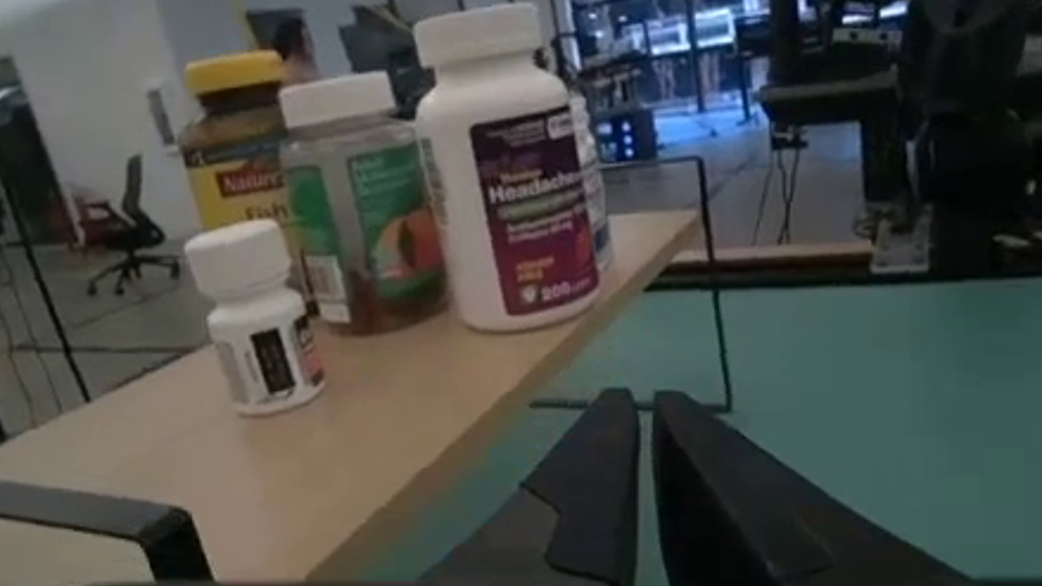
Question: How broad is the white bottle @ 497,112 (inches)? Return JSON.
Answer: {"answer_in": 2.3}

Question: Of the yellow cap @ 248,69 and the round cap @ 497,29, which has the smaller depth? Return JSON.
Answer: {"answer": "round cap"}

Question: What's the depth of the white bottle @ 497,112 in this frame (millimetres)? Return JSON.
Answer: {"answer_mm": 294}

